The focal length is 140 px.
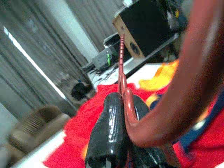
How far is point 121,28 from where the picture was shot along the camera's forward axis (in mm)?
1034

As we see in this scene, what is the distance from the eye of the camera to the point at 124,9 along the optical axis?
0.93m

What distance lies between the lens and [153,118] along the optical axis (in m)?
0.07

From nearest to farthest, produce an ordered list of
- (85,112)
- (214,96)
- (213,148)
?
(214,96) < (213,148) < (85,112)

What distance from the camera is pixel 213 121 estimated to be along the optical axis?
21.2cm

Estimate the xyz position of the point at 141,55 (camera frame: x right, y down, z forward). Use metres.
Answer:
(0.210, -0.206, 1.024)

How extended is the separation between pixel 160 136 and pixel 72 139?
408 millimetres

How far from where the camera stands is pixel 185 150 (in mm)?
215

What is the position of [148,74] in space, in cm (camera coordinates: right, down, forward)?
(17.4, -4.4, 70.0)

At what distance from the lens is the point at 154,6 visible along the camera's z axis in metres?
0.96

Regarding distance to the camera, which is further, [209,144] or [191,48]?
[209,144]

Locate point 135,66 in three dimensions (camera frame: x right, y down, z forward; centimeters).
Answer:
(15.9, -11.6, 97.7)

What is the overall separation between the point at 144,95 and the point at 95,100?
19.3 cm

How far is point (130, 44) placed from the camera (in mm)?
1081

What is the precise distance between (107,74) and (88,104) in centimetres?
75.0

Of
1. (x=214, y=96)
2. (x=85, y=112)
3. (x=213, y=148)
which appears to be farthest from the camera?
(x=85, y=112)

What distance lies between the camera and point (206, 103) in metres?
0.06

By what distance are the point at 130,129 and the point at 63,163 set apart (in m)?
0.40

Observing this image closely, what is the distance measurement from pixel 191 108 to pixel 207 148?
0.650ft

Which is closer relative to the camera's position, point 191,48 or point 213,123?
point 191,48

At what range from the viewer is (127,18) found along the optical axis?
93.7cm

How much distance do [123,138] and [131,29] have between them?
979mm
